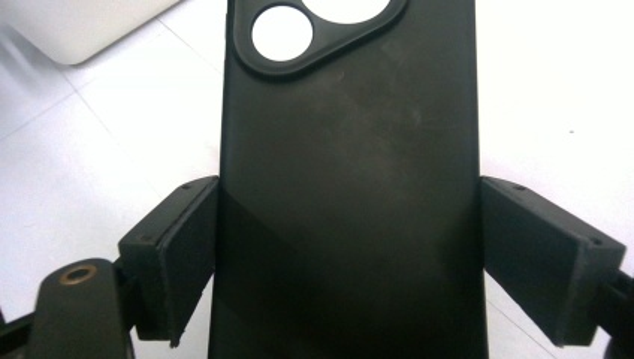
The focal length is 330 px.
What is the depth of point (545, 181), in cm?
19.0
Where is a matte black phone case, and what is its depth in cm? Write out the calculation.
Pixel: (349, 250)
Edge pixels: (222, 178), (477, 178)
Apparent span = 477 - 222 = 255 px
Actual span ~ 6.5 cm
Depth = focal length * actual span / apparent span = 330 * 6.5 / 255 = 8.4 cm
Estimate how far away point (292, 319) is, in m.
0.078
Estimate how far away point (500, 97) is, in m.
0.219
